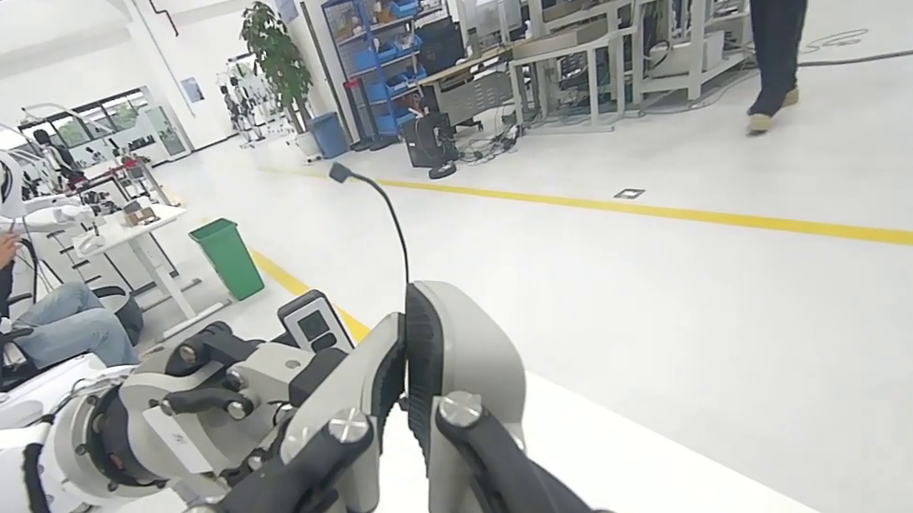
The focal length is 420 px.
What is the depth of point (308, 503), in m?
0.075
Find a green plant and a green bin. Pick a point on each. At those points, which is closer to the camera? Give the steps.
Green plant: pixel (265, 33), depth ~ 476.6 cm
Green bin: pixel (219, 239), depth ~ 245.5 cm
Depths: 245.5 < 476.6
Closer: green bin
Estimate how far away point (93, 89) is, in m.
5.430
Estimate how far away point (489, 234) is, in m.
2.404
